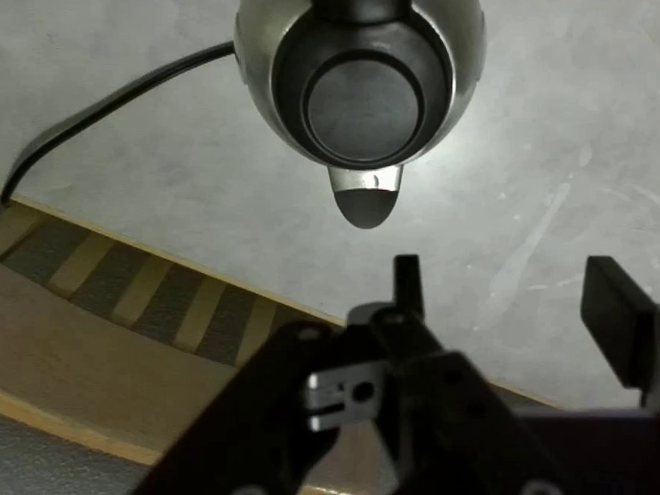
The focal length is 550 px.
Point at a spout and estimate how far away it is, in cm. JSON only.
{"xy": [365, 188], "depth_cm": 30.3}
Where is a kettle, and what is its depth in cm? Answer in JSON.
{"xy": [358, 24], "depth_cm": 23.9}
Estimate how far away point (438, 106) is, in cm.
26.6
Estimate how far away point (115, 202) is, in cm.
52.0
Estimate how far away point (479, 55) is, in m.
0.300
